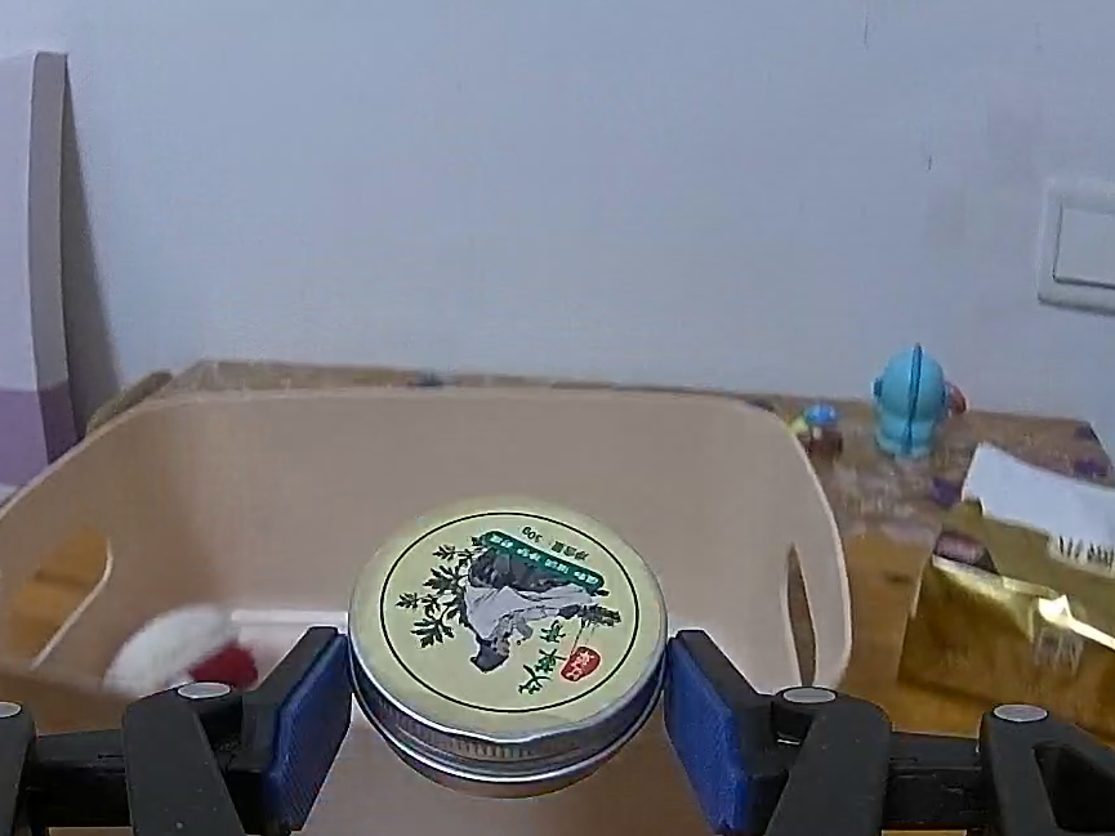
[request] Drag the gold foil pack horizontally toward the nearest side edge of the frame. Which of its sides is at the back, left or right?
[reply] left
[request] If the gold foil pack gets towed away from the middle of the image, which side goes first, right or left?
[reply] right
